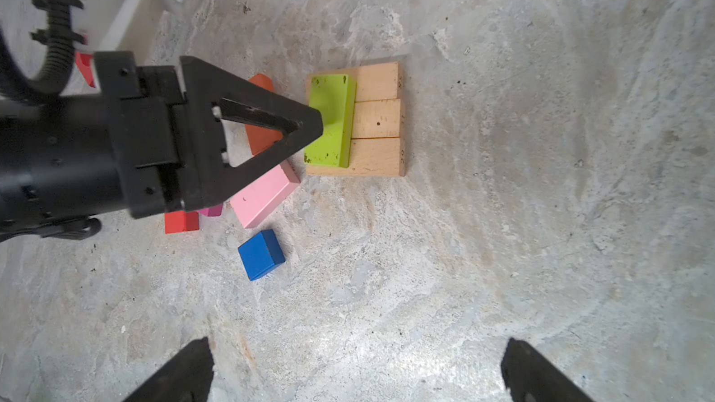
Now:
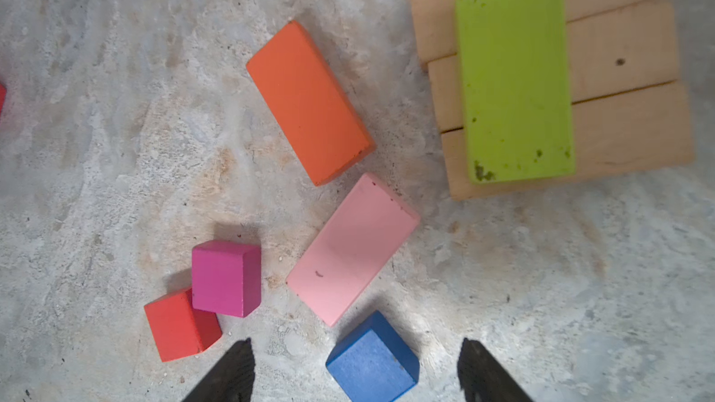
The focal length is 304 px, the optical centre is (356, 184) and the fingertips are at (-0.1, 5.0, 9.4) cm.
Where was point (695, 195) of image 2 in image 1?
[414, 197]
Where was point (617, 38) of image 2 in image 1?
[379, 113]
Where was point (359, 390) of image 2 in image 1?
[250, 266]
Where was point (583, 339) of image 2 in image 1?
[358, 262]
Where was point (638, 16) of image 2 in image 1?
[388, 105]
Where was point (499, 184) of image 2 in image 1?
[314, 167]
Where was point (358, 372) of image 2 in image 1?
[250, 255]
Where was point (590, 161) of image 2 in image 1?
[360, 166]
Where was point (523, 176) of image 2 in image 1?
[321, 163]
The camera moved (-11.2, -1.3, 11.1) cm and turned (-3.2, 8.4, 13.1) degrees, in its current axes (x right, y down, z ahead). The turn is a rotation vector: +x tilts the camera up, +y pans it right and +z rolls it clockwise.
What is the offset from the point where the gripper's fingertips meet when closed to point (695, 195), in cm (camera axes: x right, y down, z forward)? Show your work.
Same point in image 1: (414, 197)
Lens distortion: small
With the camera's turn undone = (414, 197) rotated by (3.2, -8.4, -13.1) degrees = (369, 172)
Shift in x = 369 − 695 = -326 px
Pixels from centre = 369 − 356 = 13 px
Depth = (focal length × move right − pixels from centre × move ahead) ÷ shift = (304 × (-11.2) − 13 × 11.1) ÷ (-326) = (-3404.8 − 144.3) ÷ (-326) = -3549.1 ÷ (-326) = 10.9 cm
Right of the camera = (x − centre x) × depth ÷ focal length = (695 − 356) × 10.9 ÷ 304 = 12.2 cm
Down from the camera = (y − centre y) × depth ÷ focal length = (195 − 184) × 10.9 ÷ 304 = 0.4 cm
From the fingertips = (right, down, depth) − fingertips = (12.2, 0.4, 10.9) − (-0.1, 5.0, 9.4) = (12.3, -4.6, 1.5) cm
Would the fingertips close on that exact spot? no
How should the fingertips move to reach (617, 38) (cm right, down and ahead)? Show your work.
Same point in image 1: (379, 113)
Lens distortion: small
With the camera's turn undone = (379, 113) rotated by (3.2, -8.4, -13.1) degrees = (316, 96)
Shift in x = 316 − 617 = -301 px
Pixels from centre = 316 − 356 = -40 px
Depth = (focal length × move right − pixels from centre × move ahead) ÷ shift = (304 × (-11.2) − (-40) × 11.1) ÷ (-301) = (-3404.8 − (-444)) ÷ (-301) = -2960.8 ÷ (-301) = 9.8 cm
Right of the camera ≈ 8.5 cm
Down from the camera ≈ -4.5 cm
From the fingertips = (right, down, depth) − fingertips = (8.5, -4.5, 9.8) − (-0.1, 5.0, 9.4) = (8.6, -9.5, 0.4) cm
Would the fingertips close on that exact spot? no
